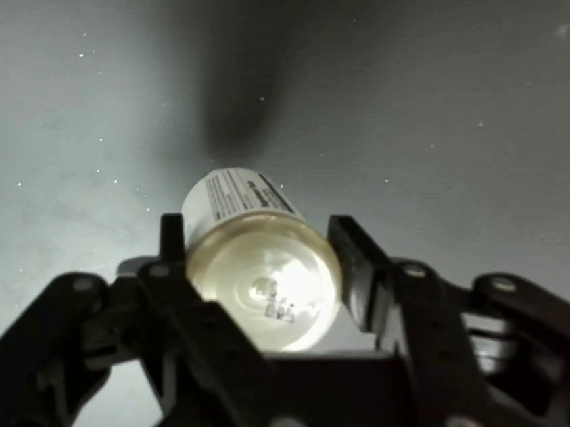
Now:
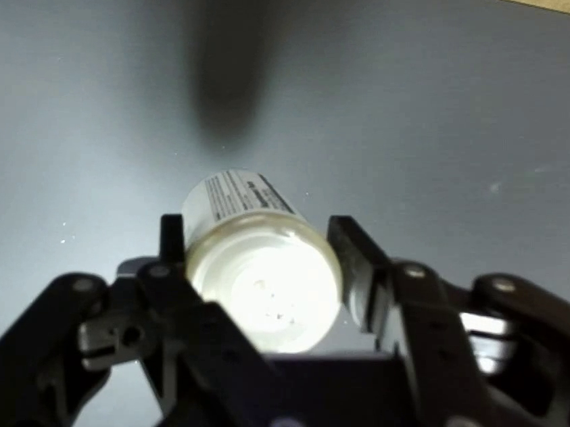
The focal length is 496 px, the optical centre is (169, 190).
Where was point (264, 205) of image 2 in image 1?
moved
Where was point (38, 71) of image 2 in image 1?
out of view
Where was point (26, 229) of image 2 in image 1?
[39, 35]
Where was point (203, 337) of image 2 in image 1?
on the gripper
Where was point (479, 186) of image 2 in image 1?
[549, 27]
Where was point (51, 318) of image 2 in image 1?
on the gripper
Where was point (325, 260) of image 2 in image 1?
moved
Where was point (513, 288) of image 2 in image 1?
on the gripper
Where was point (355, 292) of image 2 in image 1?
on the gripper
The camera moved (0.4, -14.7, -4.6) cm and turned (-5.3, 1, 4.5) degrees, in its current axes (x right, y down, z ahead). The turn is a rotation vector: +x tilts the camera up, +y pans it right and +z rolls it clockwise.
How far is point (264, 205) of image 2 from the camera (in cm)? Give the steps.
In image 1: it moved, so can't triangulate
Depth by eye ≈ 16.3 cm
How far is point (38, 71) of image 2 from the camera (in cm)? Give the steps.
In image 1: out of view, so can't triangulate
Depth by eye ≈ 31.8 cm
